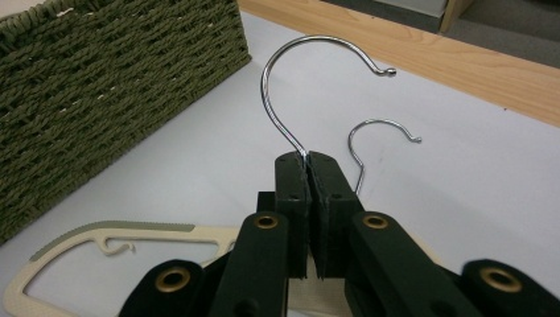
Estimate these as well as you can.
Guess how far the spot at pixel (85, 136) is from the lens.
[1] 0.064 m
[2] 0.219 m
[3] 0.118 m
2

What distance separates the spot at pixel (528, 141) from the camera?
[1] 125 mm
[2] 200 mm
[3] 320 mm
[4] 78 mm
2

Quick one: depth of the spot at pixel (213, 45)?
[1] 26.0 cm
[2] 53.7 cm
1

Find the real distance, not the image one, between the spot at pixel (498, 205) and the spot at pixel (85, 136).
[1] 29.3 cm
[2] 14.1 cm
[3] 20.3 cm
1

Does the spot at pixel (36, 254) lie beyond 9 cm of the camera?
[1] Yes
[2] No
1

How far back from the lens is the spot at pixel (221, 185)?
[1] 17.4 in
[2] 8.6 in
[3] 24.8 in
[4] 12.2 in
2

